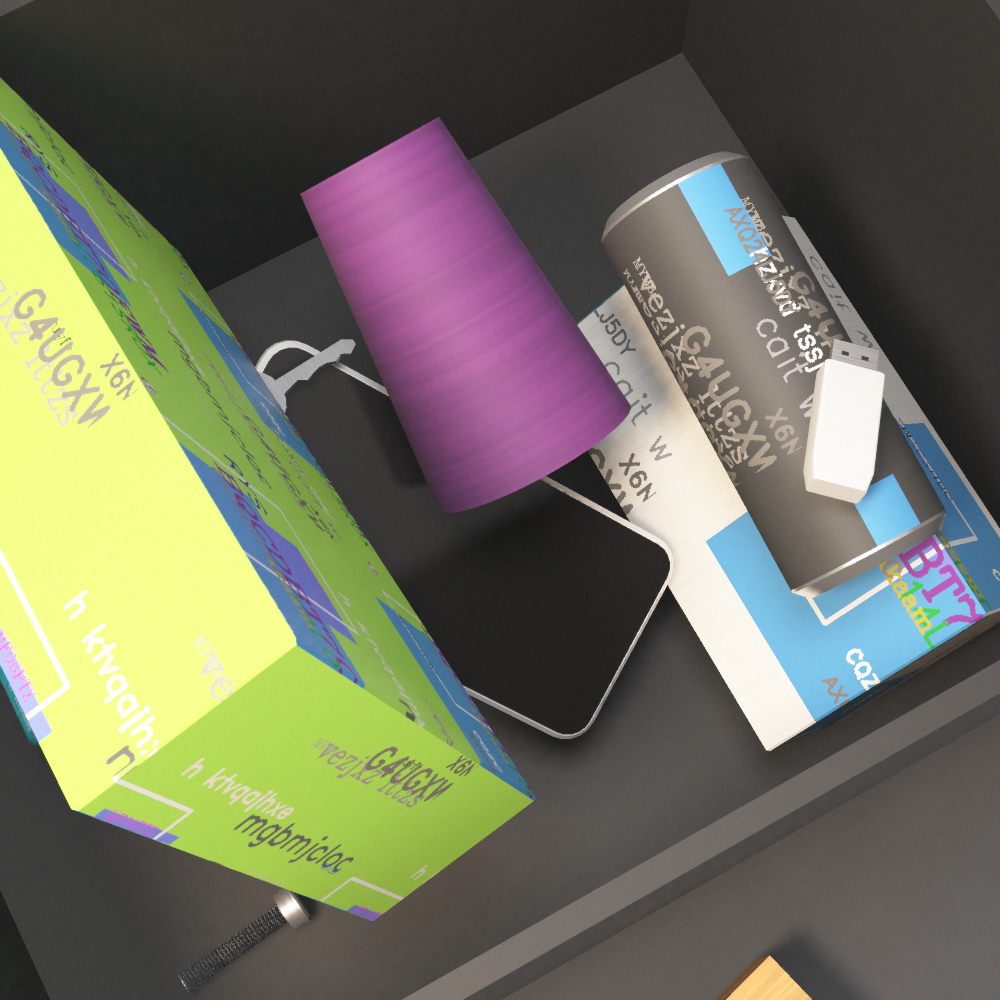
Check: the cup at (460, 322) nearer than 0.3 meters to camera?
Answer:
No.
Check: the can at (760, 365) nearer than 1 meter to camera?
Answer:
Yes.
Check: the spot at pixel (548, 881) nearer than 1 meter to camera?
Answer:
Yes.
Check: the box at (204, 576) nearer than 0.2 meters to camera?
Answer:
No.
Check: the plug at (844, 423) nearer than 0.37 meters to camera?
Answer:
No.
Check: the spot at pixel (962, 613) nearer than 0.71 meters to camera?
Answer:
Yes.
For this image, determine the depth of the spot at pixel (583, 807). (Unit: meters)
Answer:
0.642
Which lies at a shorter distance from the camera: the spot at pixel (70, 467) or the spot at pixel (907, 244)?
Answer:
spot at pixel (70, 467)
